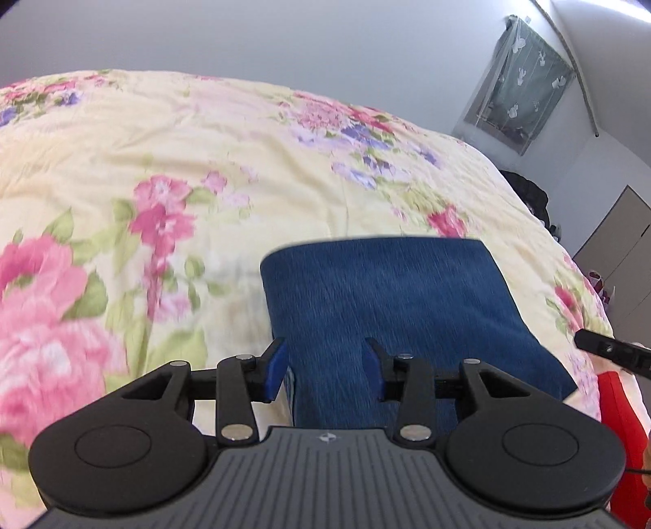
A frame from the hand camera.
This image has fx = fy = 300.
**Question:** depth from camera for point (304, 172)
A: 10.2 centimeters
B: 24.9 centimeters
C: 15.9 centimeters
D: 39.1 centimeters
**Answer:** D

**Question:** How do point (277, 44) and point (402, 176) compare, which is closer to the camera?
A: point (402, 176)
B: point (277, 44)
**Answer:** A

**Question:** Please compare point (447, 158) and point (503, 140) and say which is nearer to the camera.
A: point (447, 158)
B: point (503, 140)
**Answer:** A

